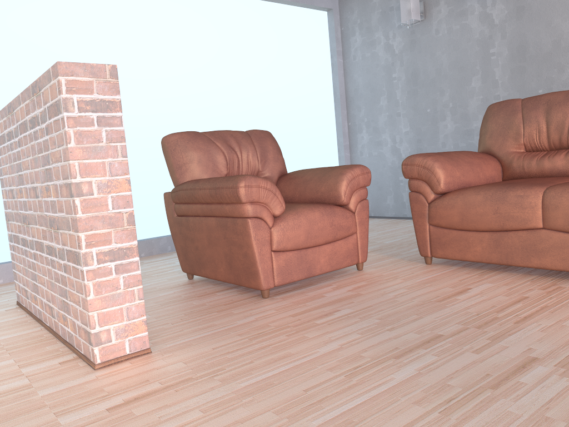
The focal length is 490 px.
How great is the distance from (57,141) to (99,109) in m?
0.20

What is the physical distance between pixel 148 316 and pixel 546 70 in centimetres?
351

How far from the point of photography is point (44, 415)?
1409mm

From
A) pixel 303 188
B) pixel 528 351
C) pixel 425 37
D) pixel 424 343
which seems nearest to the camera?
pixel 528 351

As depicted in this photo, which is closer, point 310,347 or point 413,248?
point 310,347

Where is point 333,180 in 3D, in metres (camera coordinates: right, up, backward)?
(0.28, 0.19, -2.83)

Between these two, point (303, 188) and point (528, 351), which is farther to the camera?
point (303, 188)

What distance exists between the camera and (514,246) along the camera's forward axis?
2461 millimetres

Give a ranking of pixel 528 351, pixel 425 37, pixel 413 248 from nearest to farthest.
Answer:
pixel 528 351, pixel 413 248, pixel 425 37

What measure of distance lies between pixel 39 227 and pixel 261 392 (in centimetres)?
131

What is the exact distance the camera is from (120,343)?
1.77 meters

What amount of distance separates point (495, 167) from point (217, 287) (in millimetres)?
1871

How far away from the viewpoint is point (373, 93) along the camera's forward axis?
526 centimetres

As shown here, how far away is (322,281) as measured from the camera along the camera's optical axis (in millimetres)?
2726

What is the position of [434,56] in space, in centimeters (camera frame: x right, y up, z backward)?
(141, 147, -463)

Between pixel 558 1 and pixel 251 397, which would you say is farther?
pixel 558 1

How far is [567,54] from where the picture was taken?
3.75 metres

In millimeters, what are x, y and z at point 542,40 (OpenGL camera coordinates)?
(2029, 1356, -3873)

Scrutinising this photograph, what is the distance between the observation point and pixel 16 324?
2.39m

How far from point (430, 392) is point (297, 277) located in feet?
4.18

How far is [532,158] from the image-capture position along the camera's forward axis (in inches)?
116

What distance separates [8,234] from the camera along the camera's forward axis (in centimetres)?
277

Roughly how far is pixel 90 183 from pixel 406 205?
3919mm
